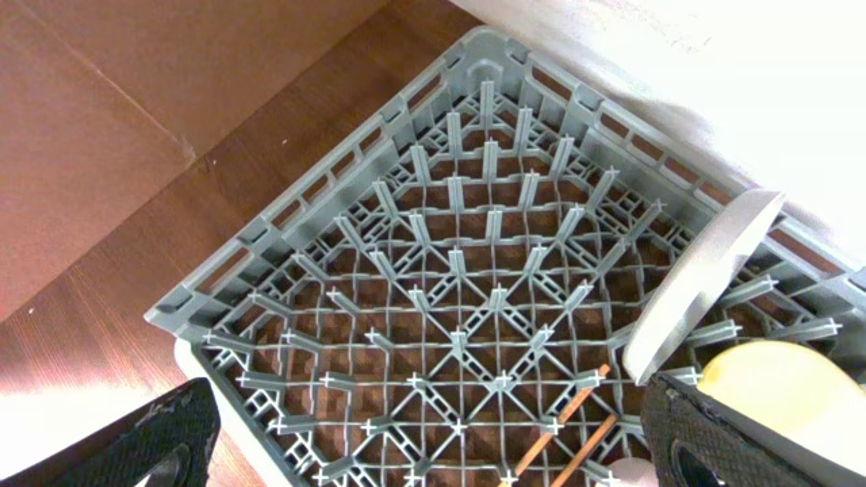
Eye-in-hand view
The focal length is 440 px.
Q: Which side would I find the wooden chopstick at (585, 392) on relative to my fingers, left or right?
A: right
Q: Along the gripper's axis, how far is the wooden chopstick at (585, 392) ahead of the jaws? Answer in centimetres. Just the number.
A: 24.2
